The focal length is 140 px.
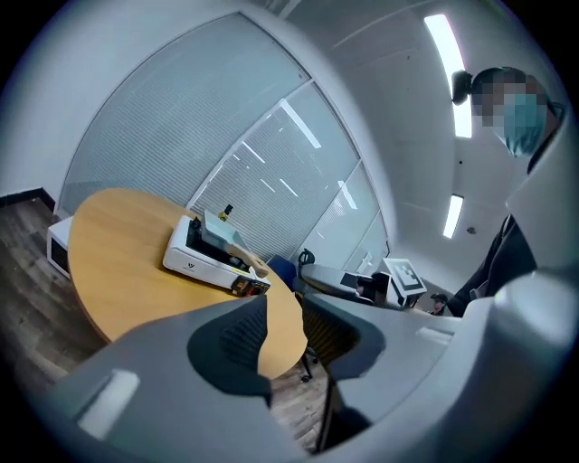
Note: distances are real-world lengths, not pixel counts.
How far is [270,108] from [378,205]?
2.068 metres

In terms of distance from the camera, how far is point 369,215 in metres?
1.942

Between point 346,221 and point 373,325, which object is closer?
point 373,325

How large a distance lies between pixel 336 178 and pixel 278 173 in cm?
70.1

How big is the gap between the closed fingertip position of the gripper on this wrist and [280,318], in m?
0.404

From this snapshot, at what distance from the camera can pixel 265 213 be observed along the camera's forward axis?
1144 mm

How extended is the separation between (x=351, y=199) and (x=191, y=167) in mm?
1688

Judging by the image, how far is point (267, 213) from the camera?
1.151m

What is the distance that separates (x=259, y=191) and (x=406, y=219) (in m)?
3.104

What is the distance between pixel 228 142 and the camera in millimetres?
826

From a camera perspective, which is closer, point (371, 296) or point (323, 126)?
point (371, 296)

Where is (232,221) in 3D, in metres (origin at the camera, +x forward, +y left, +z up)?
(1.024, 0.445, 0.073)

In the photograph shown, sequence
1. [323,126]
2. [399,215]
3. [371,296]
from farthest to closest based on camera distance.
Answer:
1. [399,215]
2. [323,126]
3. [371,296]

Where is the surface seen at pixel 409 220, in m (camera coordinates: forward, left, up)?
(2.353, -2.576, 0.219)

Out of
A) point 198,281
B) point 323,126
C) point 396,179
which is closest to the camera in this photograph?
point 198,281

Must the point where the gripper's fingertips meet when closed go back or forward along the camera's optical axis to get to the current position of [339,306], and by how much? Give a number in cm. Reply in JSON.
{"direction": "back", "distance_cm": 2.7}

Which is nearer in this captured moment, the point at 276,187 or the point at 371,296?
the point at 371,296

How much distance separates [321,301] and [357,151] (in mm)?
1852

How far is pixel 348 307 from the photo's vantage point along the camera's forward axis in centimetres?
8.0

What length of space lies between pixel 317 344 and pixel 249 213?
1068 mm

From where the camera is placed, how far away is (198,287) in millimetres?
299

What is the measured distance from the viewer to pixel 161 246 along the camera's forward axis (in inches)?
12.30

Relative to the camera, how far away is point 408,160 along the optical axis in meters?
1.677

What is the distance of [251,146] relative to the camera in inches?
35.82

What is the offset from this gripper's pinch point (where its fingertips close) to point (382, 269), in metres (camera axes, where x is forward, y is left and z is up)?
(0.061, -0.127, -0.004)

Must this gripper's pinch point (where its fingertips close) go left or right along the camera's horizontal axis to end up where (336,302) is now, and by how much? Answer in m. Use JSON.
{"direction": "right", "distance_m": 0.027}

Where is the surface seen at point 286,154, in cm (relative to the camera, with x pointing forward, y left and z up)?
(105.6, 2.0, 64.0)
